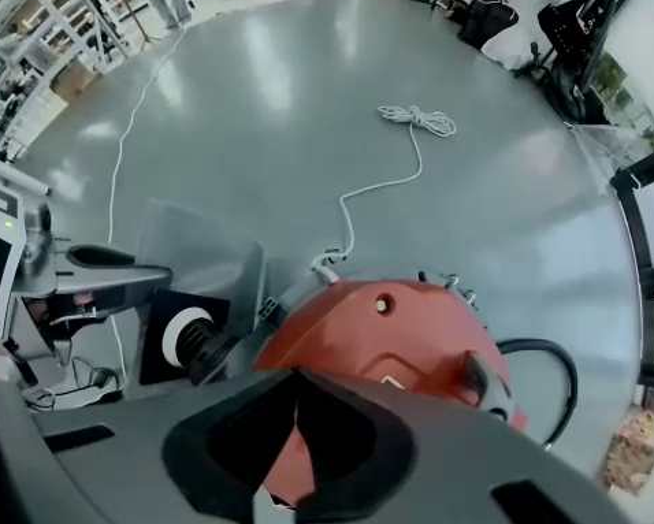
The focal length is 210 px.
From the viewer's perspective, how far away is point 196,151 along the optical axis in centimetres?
59.2

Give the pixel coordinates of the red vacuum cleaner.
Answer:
[393, 337]

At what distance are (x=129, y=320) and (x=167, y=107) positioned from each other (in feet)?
3.008

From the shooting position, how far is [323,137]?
24.64 inches

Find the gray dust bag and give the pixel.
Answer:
(200, 263)

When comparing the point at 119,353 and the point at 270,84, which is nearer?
the point at 119,353

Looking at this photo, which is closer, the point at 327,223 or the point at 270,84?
the point at 327,223

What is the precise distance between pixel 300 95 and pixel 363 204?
0.514m

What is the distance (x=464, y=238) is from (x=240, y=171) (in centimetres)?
72.3

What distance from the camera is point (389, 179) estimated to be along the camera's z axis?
0.610 metres

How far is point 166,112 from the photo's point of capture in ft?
2.066

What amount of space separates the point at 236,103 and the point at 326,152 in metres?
0.441

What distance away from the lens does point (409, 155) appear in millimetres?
636

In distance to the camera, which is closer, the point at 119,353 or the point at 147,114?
the point at 119,353

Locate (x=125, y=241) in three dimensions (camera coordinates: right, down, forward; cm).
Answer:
(-68.8, -7.7, 51.4)

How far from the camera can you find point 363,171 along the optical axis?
1.998 ft

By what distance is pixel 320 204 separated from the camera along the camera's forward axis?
0.578 meters

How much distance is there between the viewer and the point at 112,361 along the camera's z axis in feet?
1.403

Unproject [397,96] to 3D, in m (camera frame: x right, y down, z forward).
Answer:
(0.299, -0.653, 0.697)
